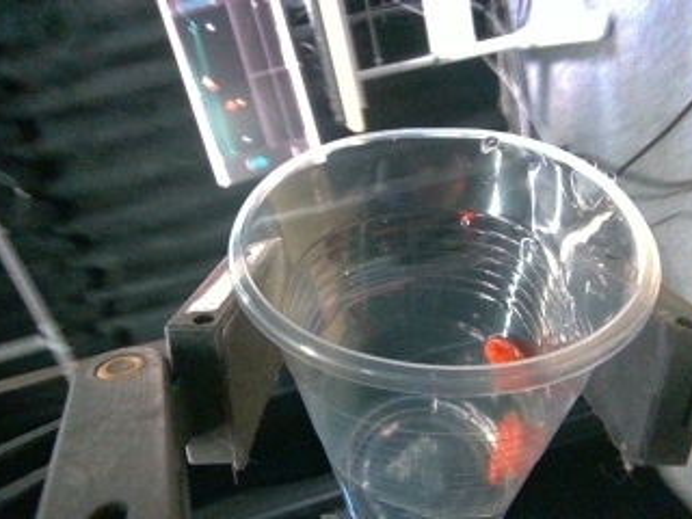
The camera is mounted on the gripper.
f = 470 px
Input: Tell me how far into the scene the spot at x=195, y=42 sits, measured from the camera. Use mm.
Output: 1725 millimeters
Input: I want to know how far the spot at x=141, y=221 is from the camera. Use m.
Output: 2.184 meters
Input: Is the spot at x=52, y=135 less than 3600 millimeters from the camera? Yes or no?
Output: Yes
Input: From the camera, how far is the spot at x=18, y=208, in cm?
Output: 220.8 centimeters
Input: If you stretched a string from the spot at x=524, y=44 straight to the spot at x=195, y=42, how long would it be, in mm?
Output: 1190 millimeters
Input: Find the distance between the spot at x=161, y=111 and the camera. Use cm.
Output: 205.3 centimeters
